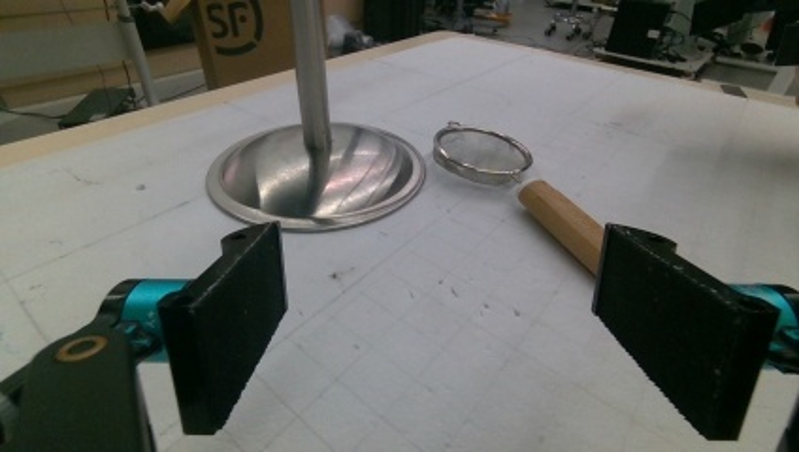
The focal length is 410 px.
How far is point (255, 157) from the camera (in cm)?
29.0
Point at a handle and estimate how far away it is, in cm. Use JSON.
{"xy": [562, 217], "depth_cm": 22.5}
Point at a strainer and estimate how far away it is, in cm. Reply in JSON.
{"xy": [475, 153], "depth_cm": 31.3}
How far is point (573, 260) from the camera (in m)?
0.223
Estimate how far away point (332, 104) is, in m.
0.397
